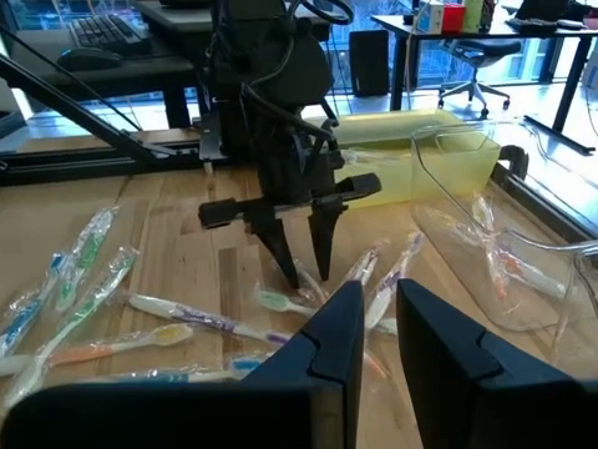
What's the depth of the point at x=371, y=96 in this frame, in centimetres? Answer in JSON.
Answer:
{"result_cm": 338.5}
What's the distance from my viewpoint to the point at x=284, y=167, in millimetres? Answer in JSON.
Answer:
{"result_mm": 362}
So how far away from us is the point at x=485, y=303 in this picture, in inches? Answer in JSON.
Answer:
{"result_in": 14.6}
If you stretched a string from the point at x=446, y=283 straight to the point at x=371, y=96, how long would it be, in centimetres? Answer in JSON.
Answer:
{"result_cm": 323.3}
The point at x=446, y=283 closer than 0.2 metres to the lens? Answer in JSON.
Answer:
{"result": false}
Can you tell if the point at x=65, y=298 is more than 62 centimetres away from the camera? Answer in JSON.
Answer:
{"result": false}
